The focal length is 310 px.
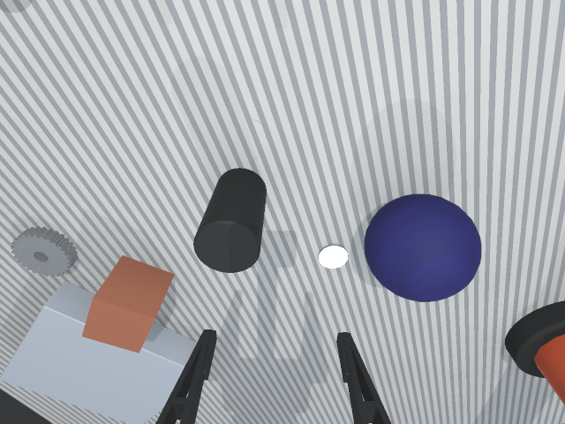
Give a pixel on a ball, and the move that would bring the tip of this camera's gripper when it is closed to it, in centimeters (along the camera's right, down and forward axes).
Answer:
(423, 247), offset (7.7, -3.3, 3.4)

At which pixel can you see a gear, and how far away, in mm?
(42, 244), 226 mm

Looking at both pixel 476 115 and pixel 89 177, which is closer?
pixel 476 115

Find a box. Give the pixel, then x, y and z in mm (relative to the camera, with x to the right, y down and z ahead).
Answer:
[96,364], at (-166, 136, 275)

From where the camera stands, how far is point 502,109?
0.182 metres

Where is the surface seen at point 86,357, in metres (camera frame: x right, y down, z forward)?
(-0.171, 0.127, 0.270)

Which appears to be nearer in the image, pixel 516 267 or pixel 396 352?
pixel 516 267

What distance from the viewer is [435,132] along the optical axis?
0.622 feet

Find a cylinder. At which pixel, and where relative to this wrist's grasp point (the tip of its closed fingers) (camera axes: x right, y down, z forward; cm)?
(232, 223), offset (-2.2, -4.6, 2.1)

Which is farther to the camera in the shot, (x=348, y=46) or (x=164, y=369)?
(x=164, y=369)

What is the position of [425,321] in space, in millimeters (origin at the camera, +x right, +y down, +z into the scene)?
(132, 101, 283)

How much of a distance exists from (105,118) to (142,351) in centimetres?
19.2

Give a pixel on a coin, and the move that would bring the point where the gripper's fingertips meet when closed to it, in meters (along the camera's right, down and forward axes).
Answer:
[333, 256], offset (0.042, -0.017, 0.111)

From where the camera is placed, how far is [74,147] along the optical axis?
197 millimetres

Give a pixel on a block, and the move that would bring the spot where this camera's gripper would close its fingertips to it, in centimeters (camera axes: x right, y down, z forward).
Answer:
(127, 304), offset (-10.6, 1.3, 8.6)

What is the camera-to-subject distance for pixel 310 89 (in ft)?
0.580

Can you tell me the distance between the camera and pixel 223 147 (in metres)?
0.196

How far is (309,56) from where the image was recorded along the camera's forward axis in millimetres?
168

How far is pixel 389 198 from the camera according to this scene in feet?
0.703

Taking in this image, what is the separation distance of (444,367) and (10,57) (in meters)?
0.431

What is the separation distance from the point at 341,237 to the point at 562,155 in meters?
0.149

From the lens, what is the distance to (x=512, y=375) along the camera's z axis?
0.328m

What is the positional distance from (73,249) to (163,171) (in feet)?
0.342
